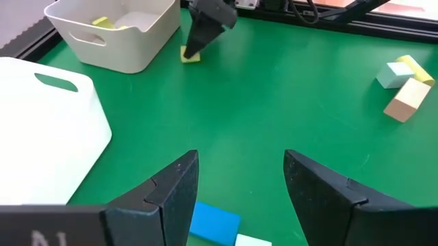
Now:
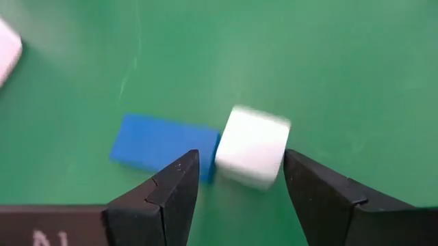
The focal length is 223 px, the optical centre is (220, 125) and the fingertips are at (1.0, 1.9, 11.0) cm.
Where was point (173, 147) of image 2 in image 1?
[215, 225]
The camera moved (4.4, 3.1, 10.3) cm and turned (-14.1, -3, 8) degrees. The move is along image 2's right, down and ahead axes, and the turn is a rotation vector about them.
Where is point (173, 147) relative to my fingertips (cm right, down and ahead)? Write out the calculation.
Match in image 1: (215, 225)
Lens distortion: small
Without the rotation = (215, 225) rotated by (14.1, 3, -8) degrees = (236, 164)
Parallax in x = 236 - 173 = 63 px
Pixels from centre = 236 - 220 = 16 px
Depth = (focal length * move right - pixels from centre * move ahead) / parallax = (223 * 4.4 - 16 * 10.3) / 63 = (981.2 - 164.8) / 63 = 816.4 / 63 = 13.0 cm
Right of the camera = (x - centre x) * depth / focal length = (173 - 220) * 13.0 / 223 = -2.7 cm
Down from the camera = (y - centre y) * depth / focal length = (147 - 125) * 13.0 / 223 = 1.3 cm
From the fingertips = (right, down, depth) - fingertips = (-2.7, 1.3, 13.0) - (1.0, 1.9, 11.0) = (-3.7, -0.6, 2.0) cm
Would closing now pinch that exact spot? no
